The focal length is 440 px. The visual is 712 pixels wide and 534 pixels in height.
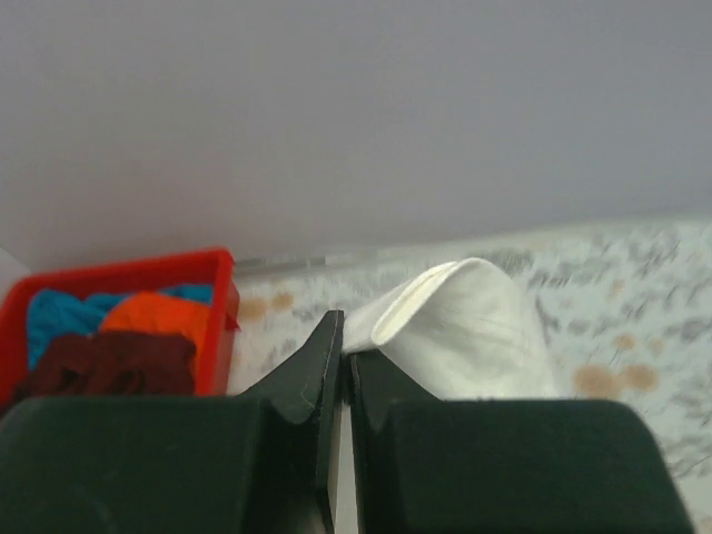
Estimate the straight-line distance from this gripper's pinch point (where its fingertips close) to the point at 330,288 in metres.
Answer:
0.393

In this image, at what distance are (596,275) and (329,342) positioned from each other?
1.537 feet

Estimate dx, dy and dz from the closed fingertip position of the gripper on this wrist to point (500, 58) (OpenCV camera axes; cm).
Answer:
(13.6, -20.5, 23.1)

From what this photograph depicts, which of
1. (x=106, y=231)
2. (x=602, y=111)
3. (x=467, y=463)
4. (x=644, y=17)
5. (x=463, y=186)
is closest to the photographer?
(x=467, y=463)

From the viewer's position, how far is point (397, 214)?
0.526 m

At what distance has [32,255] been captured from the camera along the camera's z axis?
555 mm

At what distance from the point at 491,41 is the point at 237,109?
0.770ft

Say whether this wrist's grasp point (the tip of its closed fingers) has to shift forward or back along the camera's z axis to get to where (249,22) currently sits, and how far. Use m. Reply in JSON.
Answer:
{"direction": "forward", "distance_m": 0.202}

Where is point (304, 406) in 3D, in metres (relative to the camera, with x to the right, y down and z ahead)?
(-0.007, 0.023, 0.073)

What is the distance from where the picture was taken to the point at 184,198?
495 millimetres

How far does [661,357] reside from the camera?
41.9 centimetres

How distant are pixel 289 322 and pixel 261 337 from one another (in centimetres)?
3.7

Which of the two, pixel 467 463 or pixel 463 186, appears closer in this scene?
pixel 467 463

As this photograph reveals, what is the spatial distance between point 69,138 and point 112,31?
129mm

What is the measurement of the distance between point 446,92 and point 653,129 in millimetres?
226

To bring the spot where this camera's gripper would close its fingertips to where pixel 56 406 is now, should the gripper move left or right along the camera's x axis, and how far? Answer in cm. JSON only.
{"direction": "left", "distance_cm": 2.2}

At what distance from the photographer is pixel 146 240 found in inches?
21.57

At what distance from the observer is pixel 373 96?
406 millimetres

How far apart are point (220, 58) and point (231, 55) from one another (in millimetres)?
11

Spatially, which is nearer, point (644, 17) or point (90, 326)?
point (644, 17)

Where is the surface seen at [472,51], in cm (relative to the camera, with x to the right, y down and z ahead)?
(10.8, -19.0, 37.5)

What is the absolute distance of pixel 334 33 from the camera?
36.0cm

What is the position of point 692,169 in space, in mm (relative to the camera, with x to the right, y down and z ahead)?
(388, -114, 484)

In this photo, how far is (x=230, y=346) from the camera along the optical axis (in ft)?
1.643

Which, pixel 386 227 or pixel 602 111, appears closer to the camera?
pixel 602 111

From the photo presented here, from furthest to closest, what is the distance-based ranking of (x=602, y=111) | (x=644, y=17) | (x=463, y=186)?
(x=463, y=186)
(x=602, y=111)
(x=644, y=17)

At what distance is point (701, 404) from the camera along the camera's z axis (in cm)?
38.9
